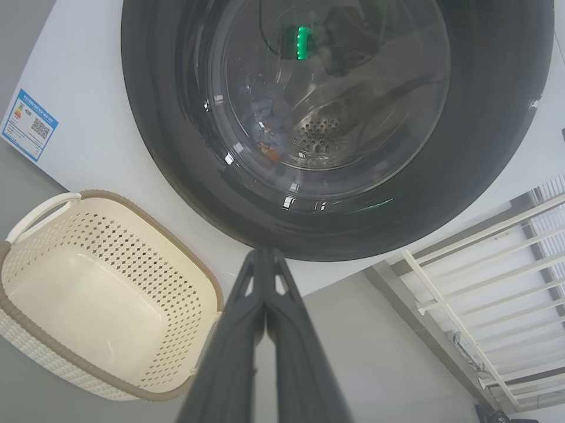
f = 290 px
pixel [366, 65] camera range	37 centimeters
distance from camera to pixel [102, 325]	45 centimeters
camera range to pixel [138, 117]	38 centimeters
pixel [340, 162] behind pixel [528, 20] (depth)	17 centimeters
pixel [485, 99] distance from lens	33 centimeters
